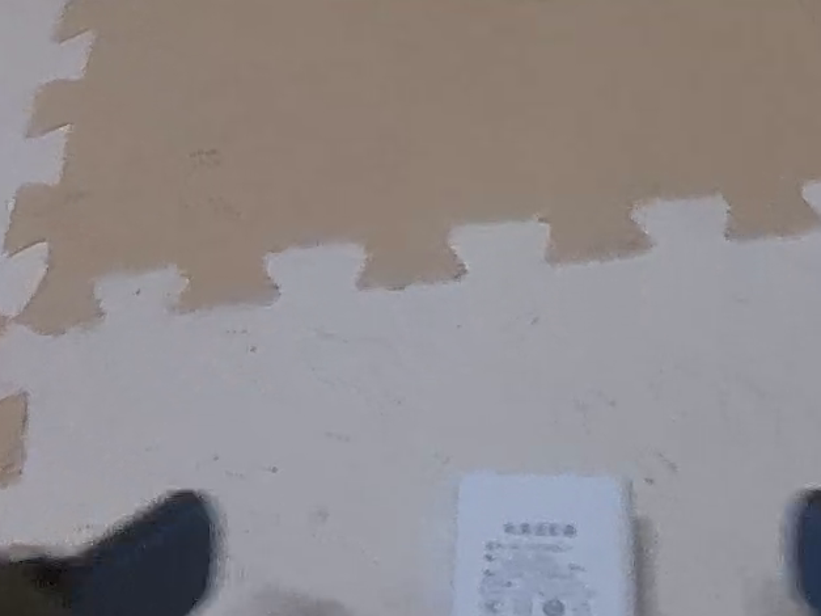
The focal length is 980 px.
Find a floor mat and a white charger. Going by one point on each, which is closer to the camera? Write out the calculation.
Floor mat: pixel (623, 374), depth ≈ 22.4 cm
White charger: pixel (541, 603), depth ≈ 16.8 cm
Comparison: 16.8 < 22.4
Closer to the camera: white charger
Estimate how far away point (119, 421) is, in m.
0.220
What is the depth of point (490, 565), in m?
0.173
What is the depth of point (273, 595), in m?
0.194
